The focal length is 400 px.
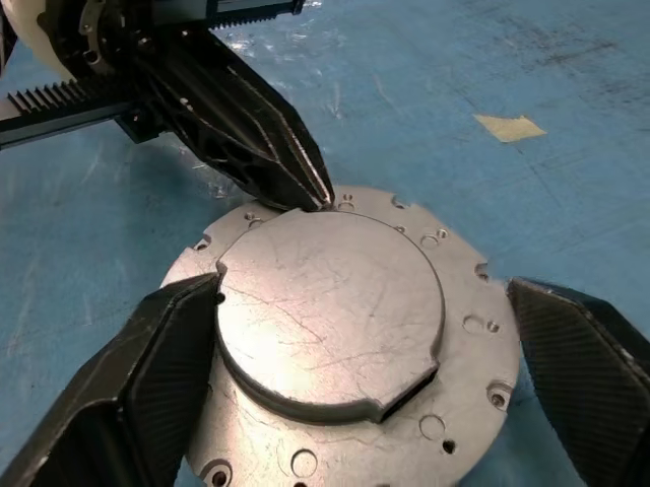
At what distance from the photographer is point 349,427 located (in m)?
0.08

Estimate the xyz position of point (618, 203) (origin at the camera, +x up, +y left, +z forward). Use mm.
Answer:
(18, -124, 166)

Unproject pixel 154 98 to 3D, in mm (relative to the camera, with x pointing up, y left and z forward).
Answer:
(46, 52, 126)

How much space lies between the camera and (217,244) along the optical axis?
10.9 centimetres

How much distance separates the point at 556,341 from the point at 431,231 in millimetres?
42

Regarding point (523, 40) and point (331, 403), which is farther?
point (523, 40)

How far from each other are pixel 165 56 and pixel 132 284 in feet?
0.28

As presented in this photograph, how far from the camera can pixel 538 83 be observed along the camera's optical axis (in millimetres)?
229

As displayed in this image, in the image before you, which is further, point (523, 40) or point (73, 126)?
point (523, 40)

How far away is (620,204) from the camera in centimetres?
16.5

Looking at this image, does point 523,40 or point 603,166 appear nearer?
point 603,166

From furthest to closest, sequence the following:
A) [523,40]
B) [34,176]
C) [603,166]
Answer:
[523,40], [34,176], [603,166]

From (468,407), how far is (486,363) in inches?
0.43

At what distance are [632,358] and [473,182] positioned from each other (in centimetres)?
12.8

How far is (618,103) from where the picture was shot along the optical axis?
0.21 m

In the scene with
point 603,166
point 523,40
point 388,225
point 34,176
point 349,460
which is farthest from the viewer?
point 523,40

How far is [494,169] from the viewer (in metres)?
0.18

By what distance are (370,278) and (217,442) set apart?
0.05m

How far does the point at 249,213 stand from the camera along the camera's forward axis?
0.12m

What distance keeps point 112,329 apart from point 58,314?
0.081 feet

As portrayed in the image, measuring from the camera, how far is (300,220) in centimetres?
10.6

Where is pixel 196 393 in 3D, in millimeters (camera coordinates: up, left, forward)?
(-30, 25, 80)

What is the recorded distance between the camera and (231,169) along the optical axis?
0.12 meters
